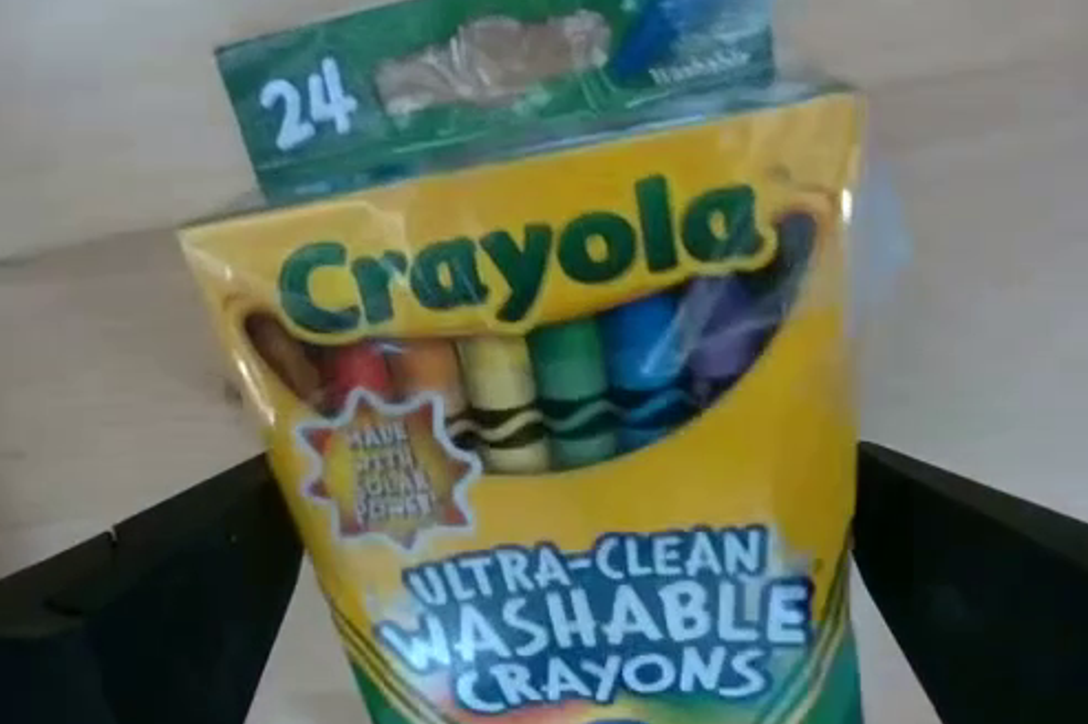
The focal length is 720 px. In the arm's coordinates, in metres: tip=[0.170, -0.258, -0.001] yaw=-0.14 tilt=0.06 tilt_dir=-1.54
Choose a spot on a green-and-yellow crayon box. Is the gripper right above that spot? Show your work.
Green-and-yellow crayon box: pixel (557, 458)
Spot straight below the gripper: (562, 478)
Error right in the picture ≈ -0.004 m
Error up in the picture ≈ 0.018 m
Picture right, in the arm's axes = (cos(yaw), sin(yaw)) = (cos(-0.14), sin(-0.14)) = (0.990, -0.140)
Picture up, in the arm's axes = (-sin(yaw), cos(yaw)) = (0.140, 0.990)
Move = error right · picture right + error up · picture up = -0.004 · (0.990, -0.140) + 0.018 · (0.140, 0.990) = (-0.001, 0.018) m
New position = tip + move = (0.170, -0.258) + (-0.001, 0.018) = (0.169, -0.240) m
Length of the move = √((-0.001)² + 0.018²) = 0.018 m
Lined up (within 0.02 m)? 0.018 < 0.02, so yes
